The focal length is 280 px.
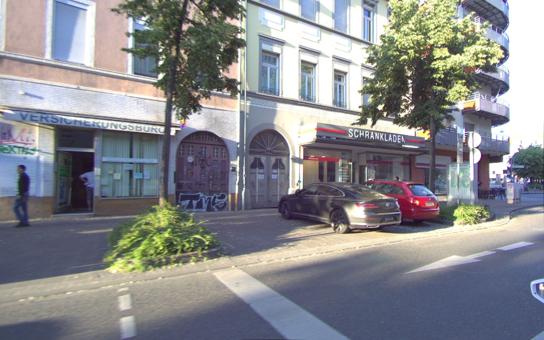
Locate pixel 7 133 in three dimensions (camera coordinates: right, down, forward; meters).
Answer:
(-8.56, -1.18, 8.96)

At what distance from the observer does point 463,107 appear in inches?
874

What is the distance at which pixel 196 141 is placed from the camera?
12279mm

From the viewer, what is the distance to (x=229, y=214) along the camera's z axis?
11009mm

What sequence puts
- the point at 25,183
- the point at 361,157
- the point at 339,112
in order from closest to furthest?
the point at 25,183 < the point at 339,112 < the point at 361,157

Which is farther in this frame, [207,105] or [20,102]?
[207,105]

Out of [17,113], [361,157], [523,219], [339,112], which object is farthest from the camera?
[361,157]

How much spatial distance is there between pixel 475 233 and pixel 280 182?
852cm

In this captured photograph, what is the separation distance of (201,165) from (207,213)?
2.36m

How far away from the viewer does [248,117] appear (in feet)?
43.7

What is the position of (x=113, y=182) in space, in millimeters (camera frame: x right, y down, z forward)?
(-6055, 386, 10535)

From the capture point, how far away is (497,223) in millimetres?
10118

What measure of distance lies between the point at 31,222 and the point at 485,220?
50.1 ft

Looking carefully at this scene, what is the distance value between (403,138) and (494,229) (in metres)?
8.92

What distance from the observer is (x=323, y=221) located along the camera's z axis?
967 cm

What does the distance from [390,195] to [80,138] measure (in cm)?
1491

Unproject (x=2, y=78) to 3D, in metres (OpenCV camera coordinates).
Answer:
(-8.65, -2.86, 8.89)

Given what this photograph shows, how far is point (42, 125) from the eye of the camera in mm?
9389

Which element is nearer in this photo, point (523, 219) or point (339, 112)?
point (523, 219)

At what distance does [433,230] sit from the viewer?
8.50 m

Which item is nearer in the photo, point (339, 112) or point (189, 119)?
point (189, 119)

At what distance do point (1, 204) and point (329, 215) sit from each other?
10344mm

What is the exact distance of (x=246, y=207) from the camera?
13.0 metres
